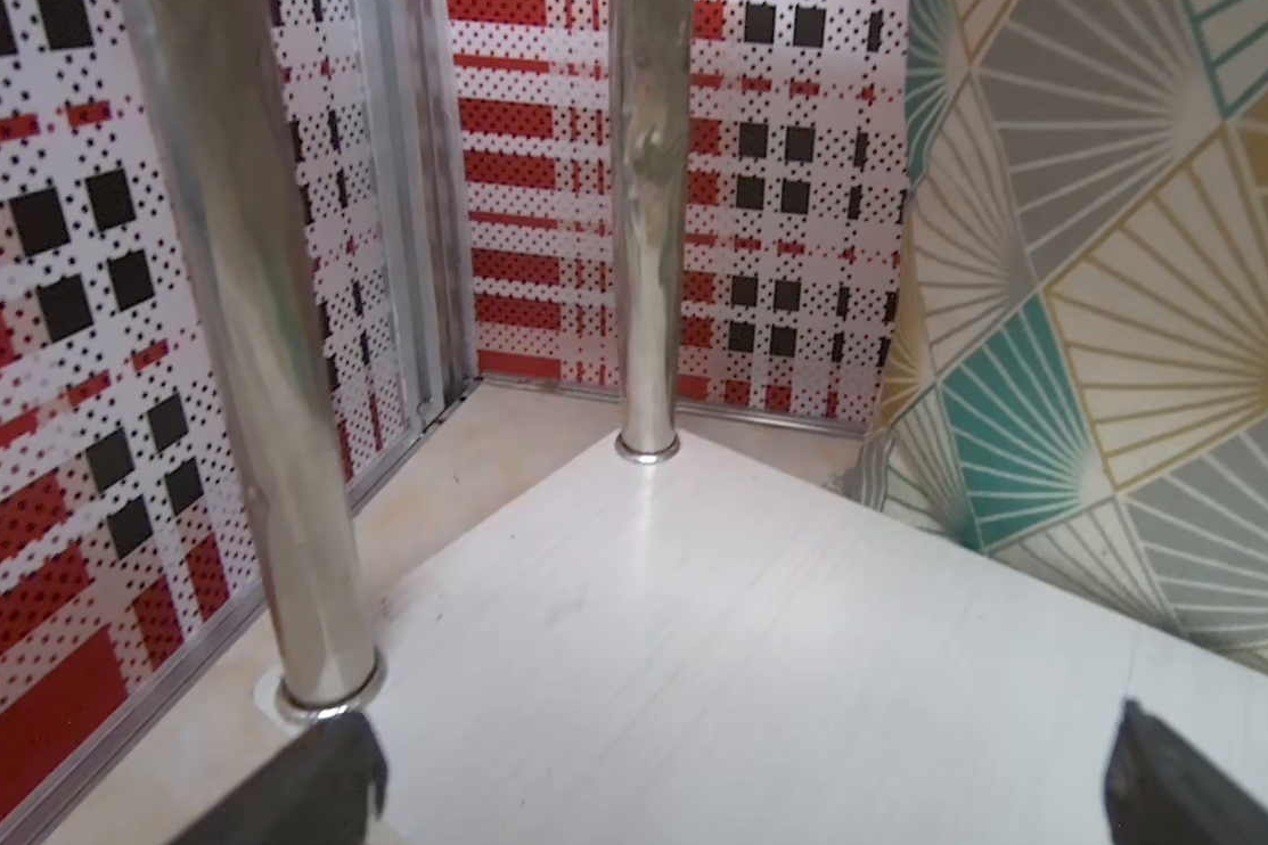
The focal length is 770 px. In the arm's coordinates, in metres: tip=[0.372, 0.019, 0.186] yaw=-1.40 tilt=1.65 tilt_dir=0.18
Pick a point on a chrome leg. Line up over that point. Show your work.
Chrome leg: pixel (239, 178)
Going straight down, the gripper lands: below the image
Offset right in the image ≈ -0.113 m
Offset up in the image ≈ 0.101 m
Image right, in the arm's axes = (cos(yaw), sin(yaw)) = (cos(-1.40), sin(-1.40)) = (0.170, -0.985)
Image up, in the arm's axes = (-sin(yaw), cos(yaw)) = (0.985, 0.170)
Move = offset right × image right + offset up × image up = -0.113 × (0.170, -0.985) + 0.101 × (0.985, 0.170) = (0.080, 0.128) m
Target = tip + move = (0.372, 0.019) + (0.080, 0.128) = (0.452, 0.147) m
Length of the move = √(0.080² + 0.128²) = 0.151 m
Lined up before the move (within 0.02 m)? 0.151 ≥ 0.02, so no
